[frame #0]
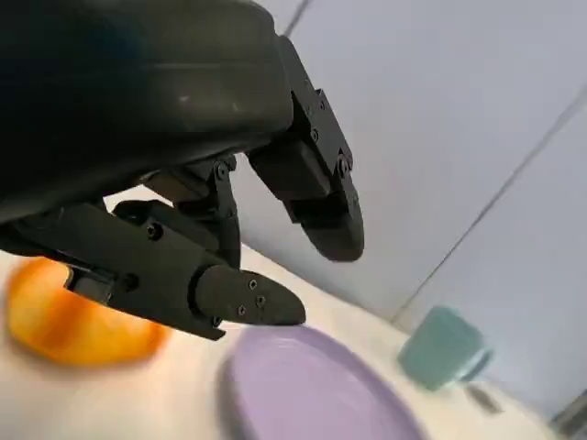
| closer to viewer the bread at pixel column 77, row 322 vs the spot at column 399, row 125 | The bread at pixel column 77, row 322 |
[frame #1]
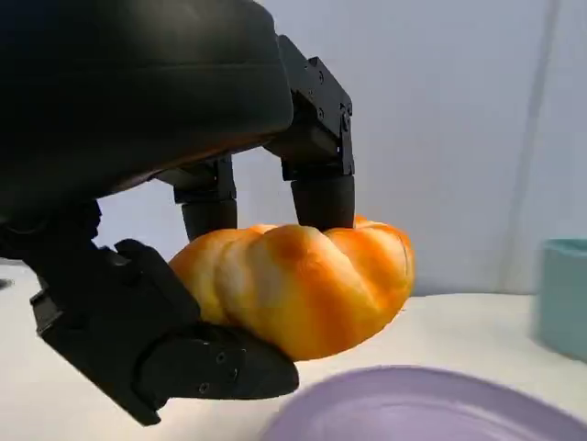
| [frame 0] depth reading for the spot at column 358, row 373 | 36.1 centimeters |
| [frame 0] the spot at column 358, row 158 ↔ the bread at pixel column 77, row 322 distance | 40.3 centimeters |
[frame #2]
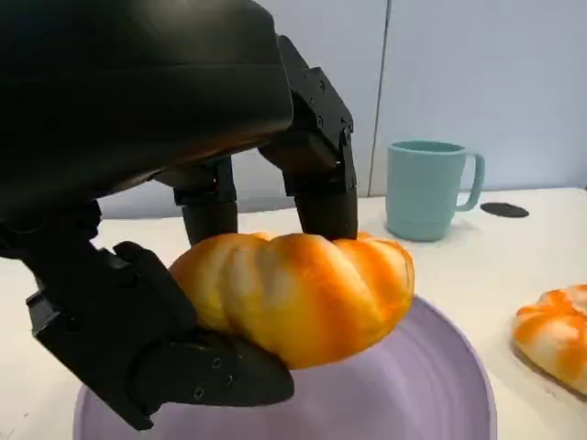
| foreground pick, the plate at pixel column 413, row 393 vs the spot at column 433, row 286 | The plate at pixel column 413, row 393 |
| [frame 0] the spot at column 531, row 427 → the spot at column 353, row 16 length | 65.1 centimeters |
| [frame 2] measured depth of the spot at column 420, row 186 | 34.0 centimeters |
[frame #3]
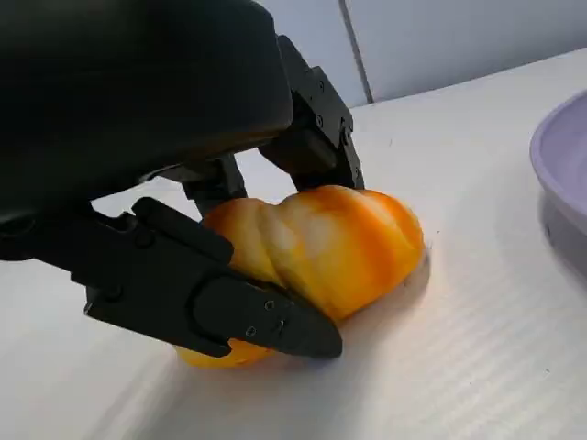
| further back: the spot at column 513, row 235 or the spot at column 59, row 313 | The spot at column 59, row 313 |
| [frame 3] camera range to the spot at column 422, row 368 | 11.2 centimeters |
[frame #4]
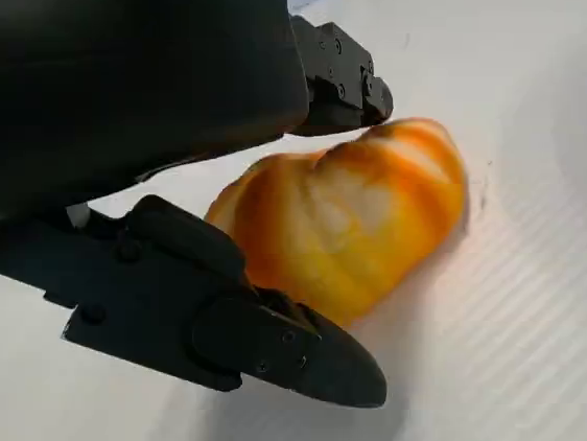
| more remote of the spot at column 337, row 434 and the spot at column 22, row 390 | The spot at column 22, row 390 |
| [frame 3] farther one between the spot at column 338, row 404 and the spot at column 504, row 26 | The spot at column 504, row 26 |
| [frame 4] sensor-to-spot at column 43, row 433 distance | 21.9 centimeters |
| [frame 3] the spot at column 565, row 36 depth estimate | 33.6 centimeters |
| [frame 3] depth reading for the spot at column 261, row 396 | 12.9 centimeters |
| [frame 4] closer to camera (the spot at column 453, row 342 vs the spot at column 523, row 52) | The spot at column 453, row 342 |
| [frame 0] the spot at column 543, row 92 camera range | 47.4 centimeters |
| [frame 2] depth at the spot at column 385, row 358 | 20.9 centimeters |
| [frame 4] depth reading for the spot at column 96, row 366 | 23.4 centimeters |
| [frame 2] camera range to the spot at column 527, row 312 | 22.5 centimeters |
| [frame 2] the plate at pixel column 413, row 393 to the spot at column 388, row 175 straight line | 22.6 centimeters |
